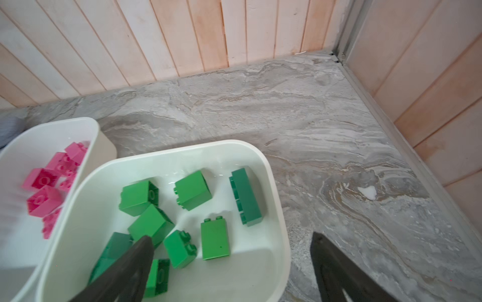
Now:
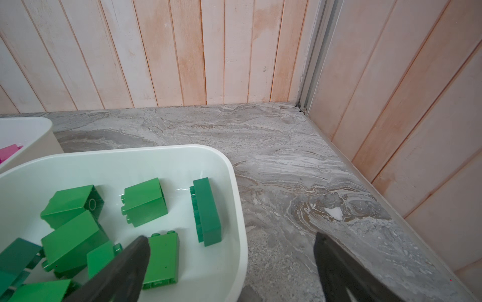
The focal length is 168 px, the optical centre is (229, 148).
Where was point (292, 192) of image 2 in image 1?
[326, 172]
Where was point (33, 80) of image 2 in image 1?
[59, 66]
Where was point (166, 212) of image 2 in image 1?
[211, 197]
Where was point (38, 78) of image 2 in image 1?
[62, 63]
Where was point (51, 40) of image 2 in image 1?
[60, 20]
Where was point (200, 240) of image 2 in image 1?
[244, 223]
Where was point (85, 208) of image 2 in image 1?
[149, 201]
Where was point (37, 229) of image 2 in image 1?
[118, 217]
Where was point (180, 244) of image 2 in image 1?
[227, 225]
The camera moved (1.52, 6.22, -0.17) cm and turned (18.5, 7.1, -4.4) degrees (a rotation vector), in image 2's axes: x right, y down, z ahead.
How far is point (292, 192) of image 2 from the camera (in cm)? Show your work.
Same point in image 1: (326, 172)
Lens distortion: small
Without the rotation = (326, 172) rotated by (-18.5, -7.1, 4.4) degrees = (304, 236)
Shift in y = 236 - 192 = 44 px
Pixels from centre = 236 - 148 = 88 px
Depth = (focal length · move down - pixels from centre · move ahead) / shift = (168 · 6.22 - 88 · (-0.17)) / 44 = (1044.96 - (-14.96)) / 44 = 1059.92 / 44 = 24.1 cm
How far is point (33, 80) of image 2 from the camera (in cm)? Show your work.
Same point in image 1: (59, 66)
Lens distortion: small
Without the rotation = (59, 66) rotated by (-18.5, -7.1, 4.4) degrees = (40, 106)
Shift in y = 106 - 80 = 26 px
Pixels from centre = 106 - 148 = -42 px
Depth = (focal length · move down - pixels from centre · move ahead) / shift = (168 · 6.22 - (-42) · (-0.17)) / 26 = (1044.96 - 7.14) / 26 = 1037.82 / 26 = 39.9 cm
